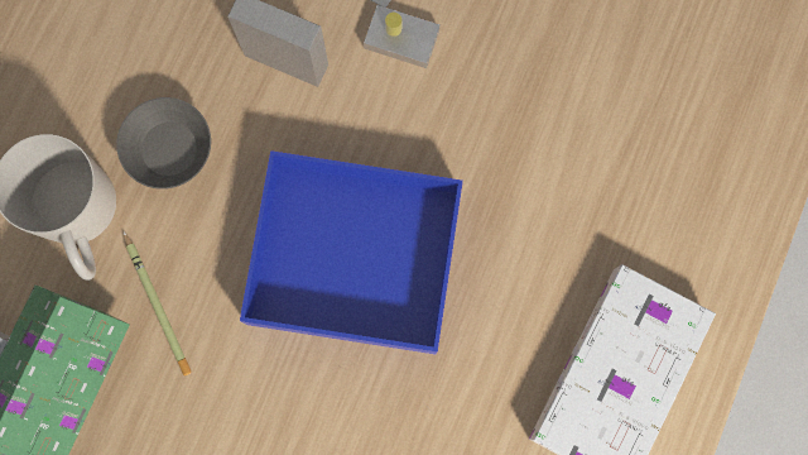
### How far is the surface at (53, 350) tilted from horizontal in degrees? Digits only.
52

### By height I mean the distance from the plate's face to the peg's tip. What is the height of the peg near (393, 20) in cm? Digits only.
2.2

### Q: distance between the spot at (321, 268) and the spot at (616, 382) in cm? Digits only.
29.1

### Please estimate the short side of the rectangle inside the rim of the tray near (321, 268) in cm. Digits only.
15.0

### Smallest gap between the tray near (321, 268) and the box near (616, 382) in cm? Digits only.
11.2

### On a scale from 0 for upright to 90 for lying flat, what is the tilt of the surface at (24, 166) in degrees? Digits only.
3

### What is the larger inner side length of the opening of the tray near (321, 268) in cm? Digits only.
17.1

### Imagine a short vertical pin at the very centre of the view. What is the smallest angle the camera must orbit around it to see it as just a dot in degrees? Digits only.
10

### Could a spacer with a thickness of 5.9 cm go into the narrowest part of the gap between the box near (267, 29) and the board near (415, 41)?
No

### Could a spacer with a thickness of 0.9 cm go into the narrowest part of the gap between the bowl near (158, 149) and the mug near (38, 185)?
Yes

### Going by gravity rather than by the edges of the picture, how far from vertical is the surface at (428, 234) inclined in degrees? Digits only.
90

